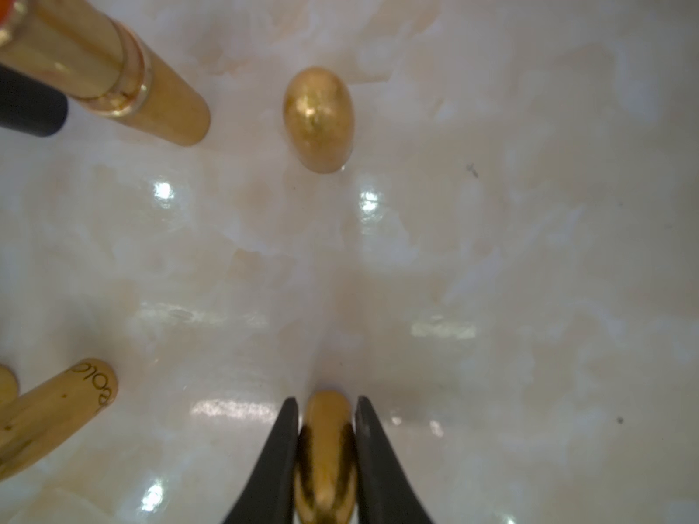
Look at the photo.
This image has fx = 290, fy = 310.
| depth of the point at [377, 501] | 6.3 cm |
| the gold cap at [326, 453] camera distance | 7.6 cm |
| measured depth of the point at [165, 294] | 10.1 cm |
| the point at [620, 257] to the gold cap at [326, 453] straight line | 11.1 cm |
